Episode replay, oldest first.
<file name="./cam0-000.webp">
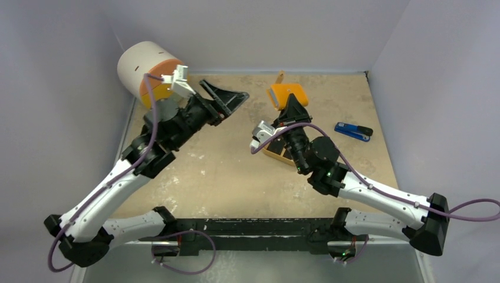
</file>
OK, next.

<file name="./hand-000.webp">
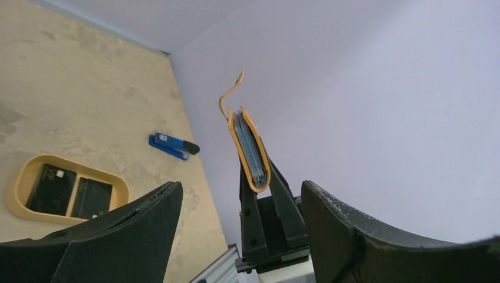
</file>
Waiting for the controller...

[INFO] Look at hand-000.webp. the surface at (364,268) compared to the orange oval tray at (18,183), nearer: The surface at (364,268).
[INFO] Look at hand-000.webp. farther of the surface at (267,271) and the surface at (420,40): The surface at (420,40).
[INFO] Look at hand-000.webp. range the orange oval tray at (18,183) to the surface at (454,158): 905 millimetres.
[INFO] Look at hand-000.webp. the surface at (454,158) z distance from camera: 640 millimetres.
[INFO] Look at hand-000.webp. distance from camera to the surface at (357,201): 715 millimetres.
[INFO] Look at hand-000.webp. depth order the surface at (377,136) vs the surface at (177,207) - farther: The surface at (377,136).
